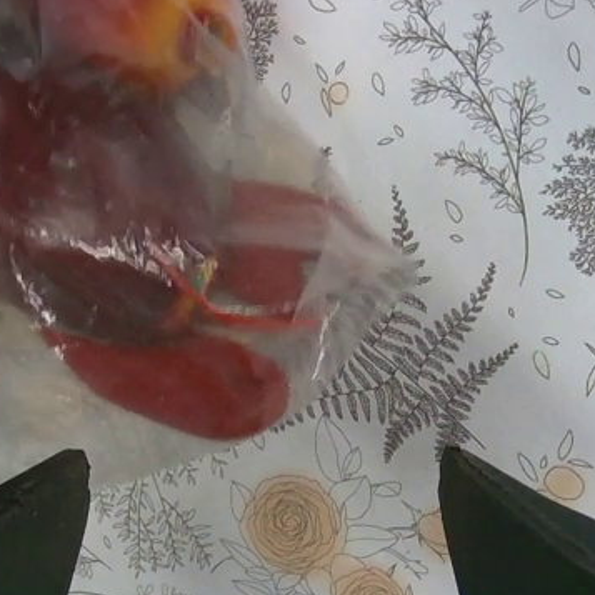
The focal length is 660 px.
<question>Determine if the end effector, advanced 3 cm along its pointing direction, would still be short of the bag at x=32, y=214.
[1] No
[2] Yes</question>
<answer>[2]</answer>
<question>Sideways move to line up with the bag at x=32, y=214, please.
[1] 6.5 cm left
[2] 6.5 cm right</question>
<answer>[1]</answer>
